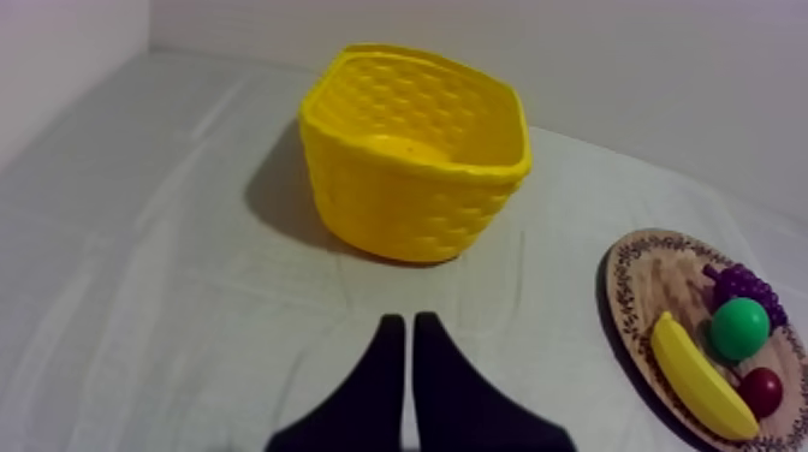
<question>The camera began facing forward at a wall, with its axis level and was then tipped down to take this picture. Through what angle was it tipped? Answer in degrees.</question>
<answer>39 degrees</answer>
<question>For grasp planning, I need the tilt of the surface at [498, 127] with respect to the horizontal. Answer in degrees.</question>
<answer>80 degrees</answer>
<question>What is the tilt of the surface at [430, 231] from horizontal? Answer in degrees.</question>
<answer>82 degrees</answer>
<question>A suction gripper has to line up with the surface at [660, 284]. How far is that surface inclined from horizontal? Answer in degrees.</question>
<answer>7 degrees</answer>
